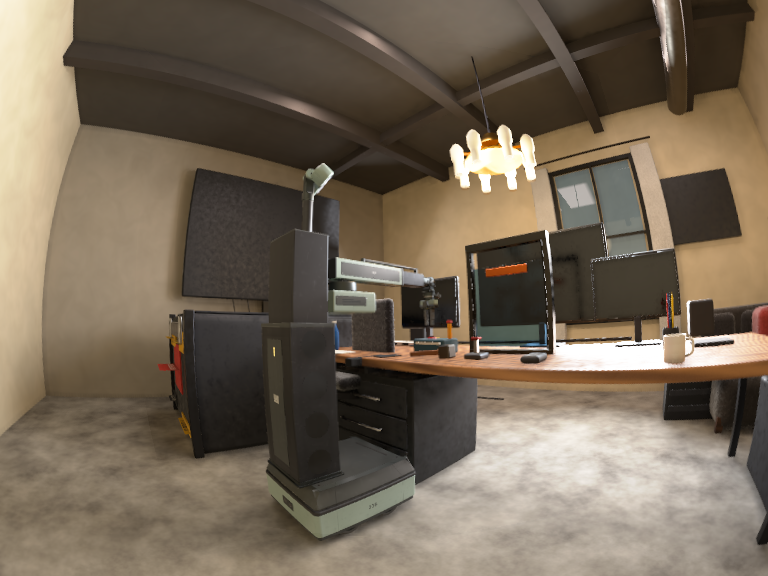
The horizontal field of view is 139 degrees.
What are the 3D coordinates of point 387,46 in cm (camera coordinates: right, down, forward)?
(3.0, -209.9, 219.4)

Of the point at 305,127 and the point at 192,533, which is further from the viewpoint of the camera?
the point at 305,127

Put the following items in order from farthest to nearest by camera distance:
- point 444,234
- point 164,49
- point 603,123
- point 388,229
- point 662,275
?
point 388,229 → point 444,234 → point 603,123 → point 164,49 → point 662,275

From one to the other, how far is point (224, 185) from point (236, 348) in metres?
2.626

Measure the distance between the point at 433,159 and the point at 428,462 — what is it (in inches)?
164.62

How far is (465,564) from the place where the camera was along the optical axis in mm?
814

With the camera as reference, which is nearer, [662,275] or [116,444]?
[662,275]

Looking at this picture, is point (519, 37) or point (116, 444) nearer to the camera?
point (116, 444)

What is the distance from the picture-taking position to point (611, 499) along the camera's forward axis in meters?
0.991

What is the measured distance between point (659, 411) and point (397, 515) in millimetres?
2438

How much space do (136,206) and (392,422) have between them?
380.0 cm

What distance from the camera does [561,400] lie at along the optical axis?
2.869 metres

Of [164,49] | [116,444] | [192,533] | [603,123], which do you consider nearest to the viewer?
[192,533]

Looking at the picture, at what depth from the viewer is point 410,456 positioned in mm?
1511

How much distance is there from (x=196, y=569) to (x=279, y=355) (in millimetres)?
935

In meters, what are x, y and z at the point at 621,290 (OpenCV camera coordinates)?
(1.334, 0.014, 1.430)

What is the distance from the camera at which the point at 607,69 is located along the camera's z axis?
213.3cm

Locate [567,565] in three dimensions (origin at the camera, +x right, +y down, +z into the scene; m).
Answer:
(0.650, 0.983, 0.674)

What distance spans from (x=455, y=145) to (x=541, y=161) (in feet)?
7.101

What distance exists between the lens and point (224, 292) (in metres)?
3.549

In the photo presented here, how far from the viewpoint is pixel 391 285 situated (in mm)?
1699

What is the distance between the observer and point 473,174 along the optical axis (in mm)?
4430

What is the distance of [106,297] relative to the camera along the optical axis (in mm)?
2671
